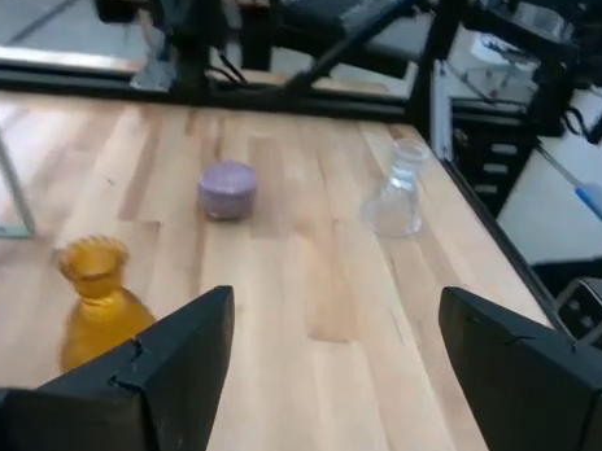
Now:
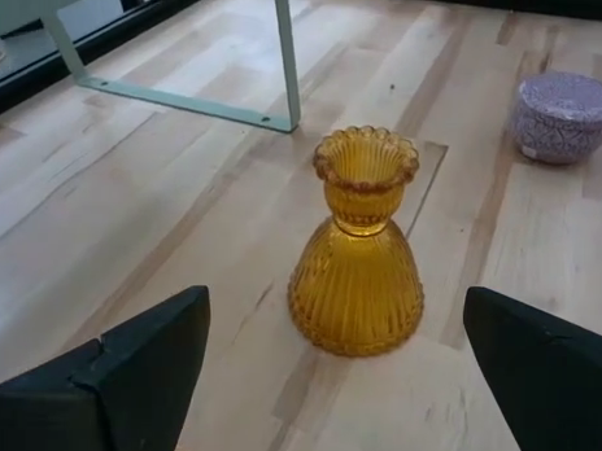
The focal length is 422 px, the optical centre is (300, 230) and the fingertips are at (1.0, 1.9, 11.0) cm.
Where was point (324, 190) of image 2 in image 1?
[70, 283]
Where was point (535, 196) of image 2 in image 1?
[223, 244]
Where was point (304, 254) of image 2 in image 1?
[65, 330]
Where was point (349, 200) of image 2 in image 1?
[90, 285]
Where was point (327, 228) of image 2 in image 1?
[79, 307]
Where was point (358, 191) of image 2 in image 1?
[94, 279]
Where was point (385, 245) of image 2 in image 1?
[123, 305]
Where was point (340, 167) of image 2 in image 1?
[79, 267]
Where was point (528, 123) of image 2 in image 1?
[207, 199]
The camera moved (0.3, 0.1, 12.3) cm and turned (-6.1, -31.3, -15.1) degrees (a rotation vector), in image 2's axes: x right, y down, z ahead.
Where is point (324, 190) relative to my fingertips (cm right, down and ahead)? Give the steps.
Match in image 1: (70, 283)
Lens distortion: small, but the shift is too small to rely on once the turn is undone
Depth ≈ 15.9 cm
Right of the camera = (x - centre x) · depth / focal length = (324 - 300) · 15.9 / 422 = 0.9 cm
Down from the camera = (y - centre y) · depth / focal length = (190 - 230) · 15.9 / 422 = -1.5 cm
From the fingertips = (right, down, depth) - fingertips = (0.9, -1.5, 15.9) - (1.0, 1.9, 11.0) = (-0.1, -3.4, 4.9) cm
Would closing now pinch that exact spot? no
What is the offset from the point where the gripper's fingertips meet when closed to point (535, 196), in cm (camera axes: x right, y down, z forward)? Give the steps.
Match in image 1: (223, 244)
Lens distortion: small
With the camera's turn undone = (223, 244) rotated by (6.1, 31.3, 15.1) degrees = (464, 208)
Disparity in x = 464 - 535 = -71 px
Pixels from centre = 464 - 300 = 164 px
Depth = (focal length · move right - pixels from centre · move ahead) / disparity = (422 · 0.3 - 164 · 12.3) / (-71) = (126.6 - 2017.2) / (-71) = -1890.6 / (-71) = 26.6 cm
Right of the camera = (x - centre x) · depth / focal length = (535 - 300) · 26.6 / 422 = 14.8 cm
Down from the camera = (y - centre y) · depth / focal length = (196 - 230) · 26.6 / 422 = -2.1 cm
From the fingertips = (right, down, depth) - fingertips = (14.8, -2.1, 26.6) - (1.0, 1.9, 11.0) = (13.8, -4.0, 15.6) cm
Would closing now pinch that exact spot? no
